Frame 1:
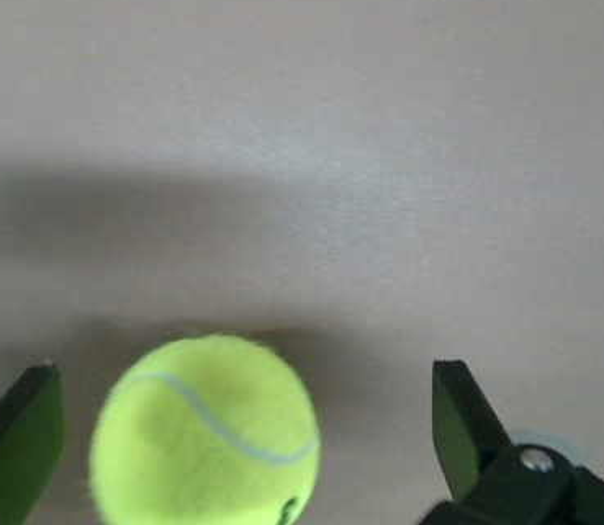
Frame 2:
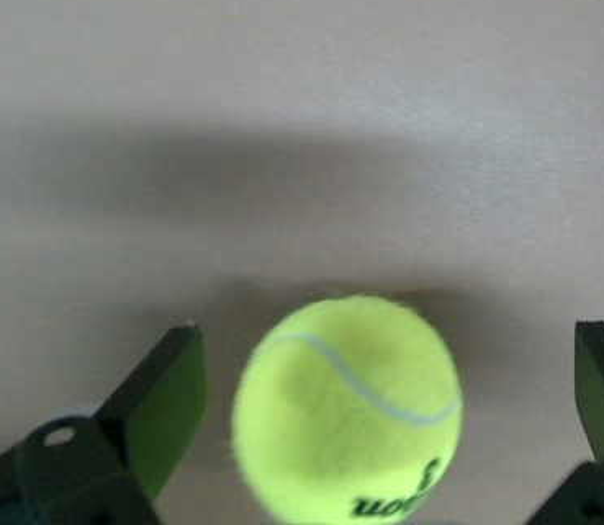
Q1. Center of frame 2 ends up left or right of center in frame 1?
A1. left

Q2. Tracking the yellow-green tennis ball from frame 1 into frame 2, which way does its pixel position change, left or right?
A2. right

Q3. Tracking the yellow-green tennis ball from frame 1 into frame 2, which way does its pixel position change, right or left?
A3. right

